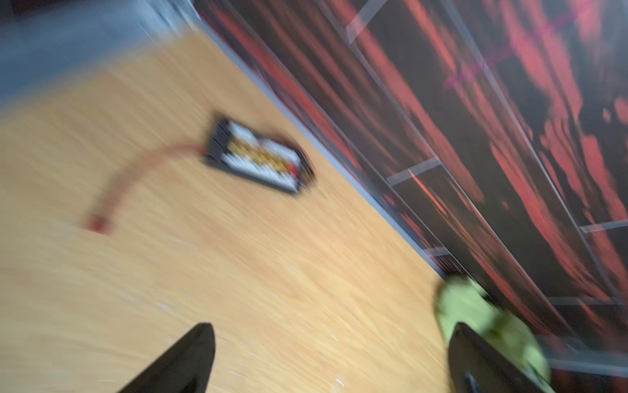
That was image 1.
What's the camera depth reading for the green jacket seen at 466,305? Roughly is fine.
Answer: 51 cm
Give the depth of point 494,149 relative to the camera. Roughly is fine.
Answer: 33 cm
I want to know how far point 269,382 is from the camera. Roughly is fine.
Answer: 29 cm
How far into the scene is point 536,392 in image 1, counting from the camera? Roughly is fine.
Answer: 5 cm
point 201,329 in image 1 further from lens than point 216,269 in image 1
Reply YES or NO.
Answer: NO
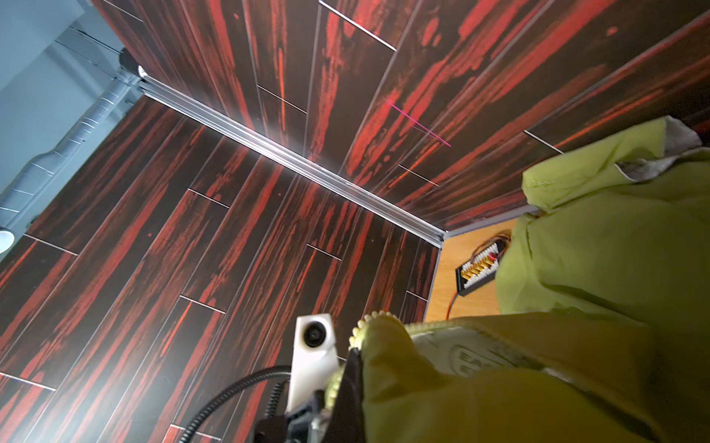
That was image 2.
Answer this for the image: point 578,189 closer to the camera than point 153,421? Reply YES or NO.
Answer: YES
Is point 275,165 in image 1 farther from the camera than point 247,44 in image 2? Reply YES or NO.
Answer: NO
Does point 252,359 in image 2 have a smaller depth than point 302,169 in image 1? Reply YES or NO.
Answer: NO
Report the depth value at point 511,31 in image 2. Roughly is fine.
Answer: 27 cm
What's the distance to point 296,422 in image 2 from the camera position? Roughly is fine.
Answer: 17 cm
